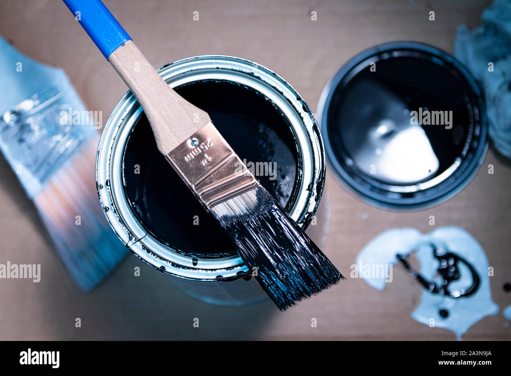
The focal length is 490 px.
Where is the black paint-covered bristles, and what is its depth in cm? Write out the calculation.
Position in the image: (275, 248)
Edges: (230, 199), (316, 293)
Apparent size = √((316 − 230)² + (293 − 199)²) = 127 px
True size ≈ 5.3 cm
Depth = focal length × true size ÷ apparent size = 490 × 5.3 ÷ 127 = 20.4 cm
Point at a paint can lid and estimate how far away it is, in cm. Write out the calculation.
Position in the image: (404, 125)
Edges: (340, 71), (468, 180)
Apparent size = √((468 − 340)² + (180 − 71)²) = 168 px
True size ≈ 10.3 cm
Depth = focal length × true size ÷ apparent size = 490 × 10.3 ÷ 168 = 30.0 cm
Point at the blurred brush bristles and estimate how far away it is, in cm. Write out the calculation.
Position in the image: (85, 229)
Edges: (66, 161), (93, 286)
Apparent size = √((93 − 66)² + (286 − 161)²) = 128 px
True size ≈ 7.7 cm
Depth = focal length × true size ÷ apparent size = 490 × 7.7 ÷ 128 = 29.5 cm
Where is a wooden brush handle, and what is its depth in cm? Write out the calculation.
Position in the image: (157, 98)
Edges: (118, 47), (187, 136)
Apparent size = √((187 − 118)² + (136 − 47)²) = 113 px
True size ≈ 4.7 cm
Depth = focal length × true size ÷ apparent size = 490 × 4.7 ÷ 113 = 20.4 cm
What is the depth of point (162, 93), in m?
0.20
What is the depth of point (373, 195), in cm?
29.3
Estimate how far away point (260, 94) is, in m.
0.21
